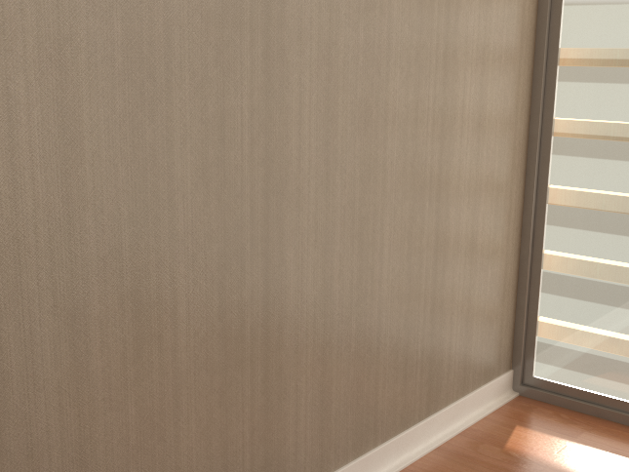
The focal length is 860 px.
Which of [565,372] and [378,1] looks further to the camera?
[565,372]

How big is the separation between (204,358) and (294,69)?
904 millimetres

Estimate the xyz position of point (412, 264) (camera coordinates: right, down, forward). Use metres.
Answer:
(0.37, 0.11, 3.32)

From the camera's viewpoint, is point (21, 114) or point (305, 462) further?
point (305, 462)

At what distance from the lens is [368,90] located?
2.93 metres

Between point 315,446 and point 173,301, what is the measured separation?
3.02 ft

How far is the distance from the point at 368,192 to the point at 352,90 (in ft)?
1.21

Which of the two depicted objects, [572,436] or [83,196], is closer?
[83,196]

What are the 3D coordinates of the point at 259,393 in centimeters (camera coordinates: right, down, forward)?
(-17, 50, 272)

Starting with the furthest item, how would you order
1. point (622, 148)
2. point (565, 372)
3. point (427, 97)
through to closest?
point (565, 372)
point (622, 148)
point (427, 97)

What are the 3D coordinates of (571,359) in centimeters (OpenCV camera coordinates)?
(118, 57, 399)

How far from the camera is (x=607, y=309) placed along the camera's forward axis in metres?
3.84

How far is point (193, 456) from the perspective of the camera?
2.52m

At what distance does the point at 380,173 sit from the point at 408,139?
20 centimetres

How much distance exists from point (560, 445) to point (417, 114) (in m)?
1.54

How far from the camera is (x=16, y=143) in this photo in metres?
1.93

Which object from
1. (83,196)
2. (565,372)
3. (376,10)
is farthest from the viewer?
(565,372)

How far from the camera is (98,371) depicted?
86.8 inches

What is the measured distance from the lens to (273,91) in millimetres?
2567

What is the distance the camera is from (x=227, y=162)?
96.8 inches

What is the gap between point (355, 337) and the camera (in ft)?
10.1

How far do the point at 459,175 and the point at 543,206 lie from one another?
2.15 ft

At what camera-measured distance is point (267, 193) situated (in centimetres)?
261
